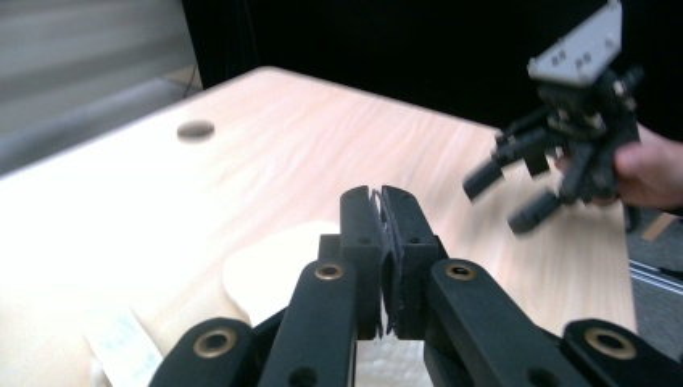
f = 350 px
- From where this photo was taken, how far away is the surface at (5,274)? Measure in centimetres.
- 28.0cm.
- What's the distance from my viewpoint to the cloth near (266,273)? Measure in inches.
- 11.6in.
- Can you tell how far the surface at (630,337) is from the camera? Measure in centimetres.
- 5.5cm.
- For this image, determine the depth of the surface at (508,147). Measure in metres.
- 0.325m.
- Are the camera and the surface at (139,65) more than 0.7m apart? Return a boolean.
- True
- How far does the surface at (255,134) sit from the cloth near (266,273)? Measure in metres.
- 0.233m.
